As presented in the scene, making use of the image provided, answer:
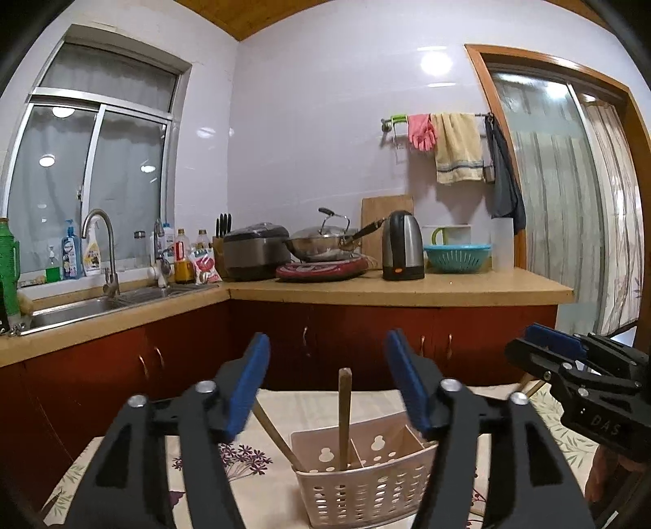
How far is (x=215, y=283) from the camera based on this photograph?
40.36 inches

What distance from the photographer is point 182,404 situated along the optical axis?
68mm

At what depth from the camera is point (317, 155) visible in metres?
1.281

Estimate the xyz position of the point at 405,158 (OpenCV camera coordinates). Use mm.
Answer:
(387, -569, 1092)

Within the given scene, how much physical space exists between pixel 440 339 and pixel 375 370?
21.1 cm

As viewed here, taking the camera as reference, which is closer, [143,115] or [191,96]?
[143,115]

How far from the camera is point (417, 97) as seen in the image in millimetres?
1004

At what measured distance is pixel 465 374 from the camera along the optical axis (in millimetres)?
585

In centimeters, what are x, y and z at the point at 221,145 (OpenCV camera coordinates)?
(-74.7, -91.7, 149.0)

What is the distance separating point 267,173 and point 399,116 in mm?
848

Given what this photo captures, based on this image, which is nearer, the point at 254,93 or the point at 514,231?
the point at 514,231

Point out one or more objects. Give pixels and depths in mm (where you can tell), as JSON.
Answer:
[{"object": "pale pink perforated utensil basket", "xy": [358, 488]}, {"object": "wooden chopstick", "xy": [345, 415], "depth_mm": 133}]

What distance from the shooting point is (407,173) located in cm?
110.2

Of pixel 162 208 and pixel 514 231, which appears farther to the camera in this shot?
pixel 162 208

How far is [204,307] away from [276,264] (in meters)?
0.380

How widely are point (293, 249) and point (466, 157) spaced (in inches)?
33.71

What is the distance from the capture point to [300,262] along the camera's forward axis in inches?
39.53

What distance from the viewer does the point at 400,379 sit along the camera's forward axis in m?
0.098
